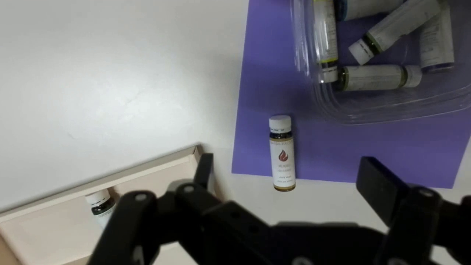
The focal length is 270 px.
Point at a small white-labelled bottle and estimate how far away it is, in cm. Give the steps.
Position in the image: (282, 142)
Edge pixels: (280, 115), (284, 191)
Apparent size = √((284 - 280)² + (191 - 115)²) = 76 px
Actual size ≈ 8.0 cm
Depth = focal length × actual size / apparent size = 270 × 8.0 / 76 = 28.4 cm
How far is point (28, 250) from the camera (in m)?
0.315
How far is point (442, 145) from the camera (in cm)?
30.2
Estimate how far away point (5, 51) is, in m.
0.257
